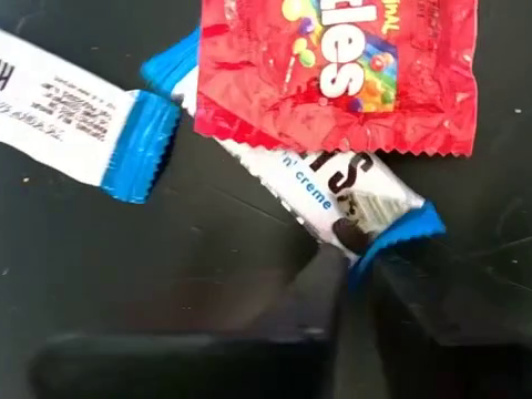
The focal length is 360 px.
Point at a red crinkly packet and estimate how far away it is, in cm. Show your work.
Pixel: (333, 75)
Edge pixels: (200, 77), (473, 77)
Apparent size = 473 - 200 = 273 px
True size ~ 6.3 cm
Depth = focal length * true size / apparent size = 360 * 6.3 / 273 = 8.3 cm
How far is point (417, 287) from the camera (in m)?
0.076
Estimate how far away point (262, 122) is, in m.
0.081
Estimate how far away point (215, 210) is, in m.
0.106
